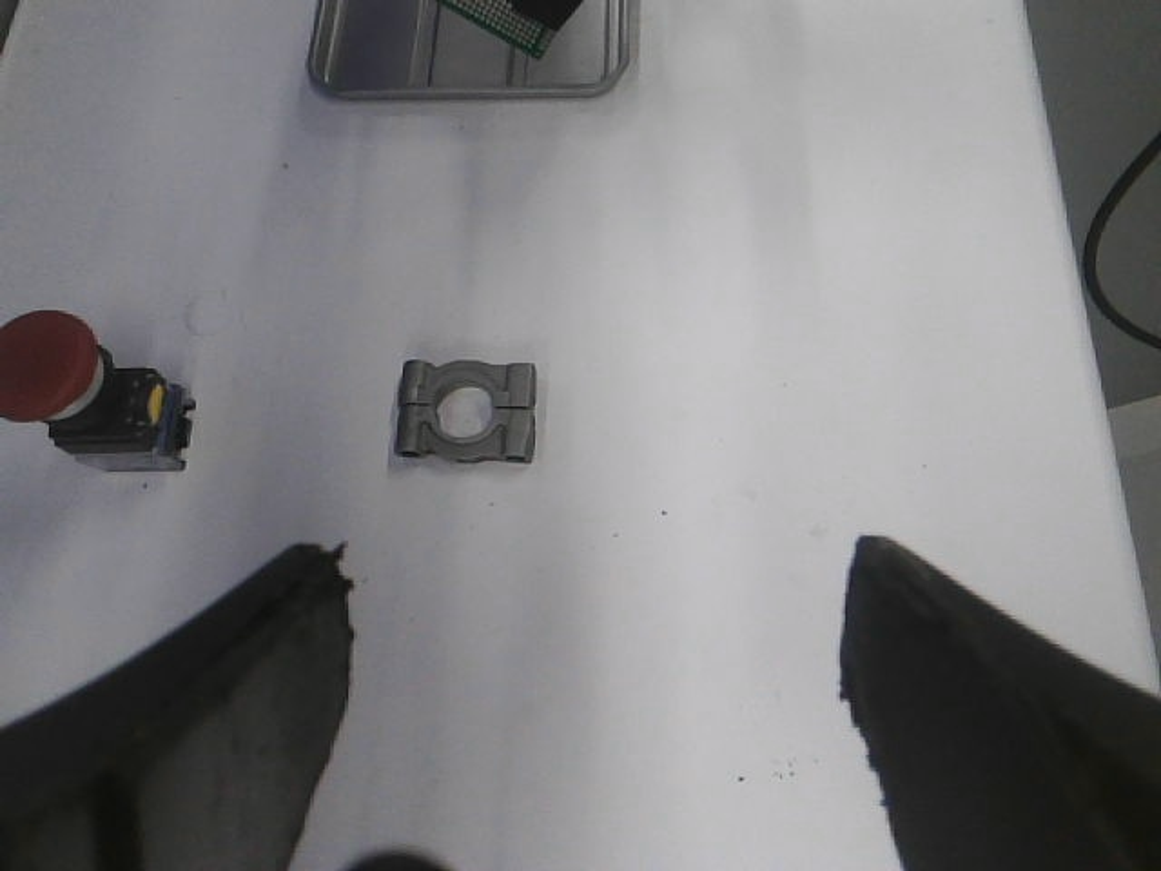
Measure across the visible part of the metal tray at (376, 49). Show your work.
Physical size ~ 14.9 cm
Edges: (311, 49), (632, 49)
Apparent size = 632 - 311 = 321 px
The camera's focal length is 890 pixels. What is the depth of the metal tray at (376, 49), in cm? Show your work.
Depth = focal length * physical size / apparent size = 890 * 14.9 / 321 = 41.3 cm
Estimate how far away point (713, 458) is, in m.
0.34
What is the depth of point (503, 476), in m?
0.34
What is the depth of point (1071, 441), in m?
0.33
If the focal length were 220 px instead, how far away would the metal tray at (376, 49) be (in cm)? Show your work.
Depth = focal length * physical size / apparent size = 220 * 14.9 / 321 = 10.2 cm
